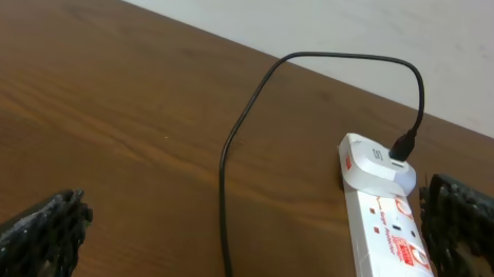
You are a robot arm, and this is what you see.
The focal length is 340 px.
The white adapter at (380, 178) lies roughly 27.3 cm from the fingertips.
